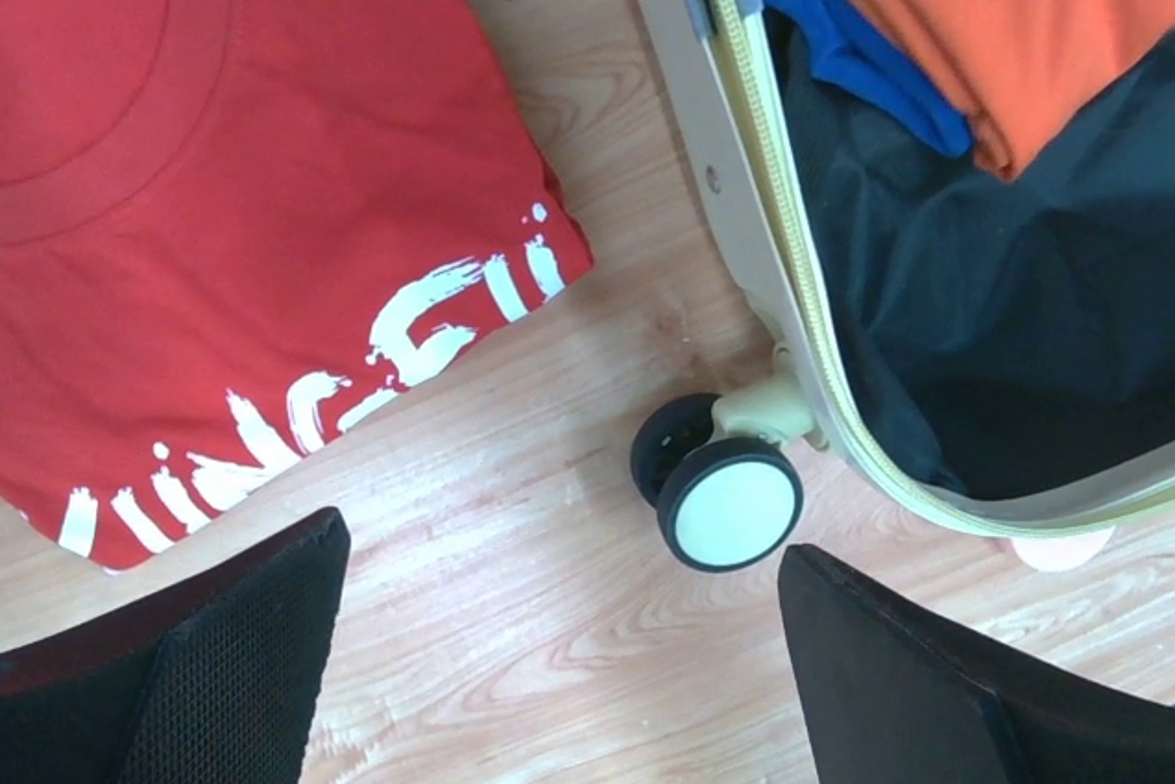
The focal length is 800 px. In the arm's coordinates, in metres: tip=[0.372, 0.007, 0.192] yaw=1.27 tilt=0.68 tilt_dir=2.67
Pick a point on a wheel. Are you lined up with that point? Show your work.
Wheel: at (732, 498)
Going straight down, the gripper lands at: (507, 397)
Gap right in the picture ≈ 0.077 m
Gap up in the picture ≈ -0.029 m
Picture right, in the arm's axes = (cos(yaw), sin(yaw)) = (cos(1.27), sin(1.27)) = (0.296, 0.955)
Picture up, in the arm's axes = (-sin(yaw), cos(yaw)) = (-0.955, 0.296)
Move = gap right × picture right + gap up × picture up = 0.077 × (0.296, 0.955) + (-0.029) × (-0.955, 0.296) = (0.050, 0.065) m
Target = tip + move = (0.372, 0.007) + (0.050, 0.065) = (0.422, 0.072) m
Length of the move = √(0.050² + 0.065²) = 0.082 m
Lined up (within 0.02 m)? 0.082 ≥ 0.02, so no
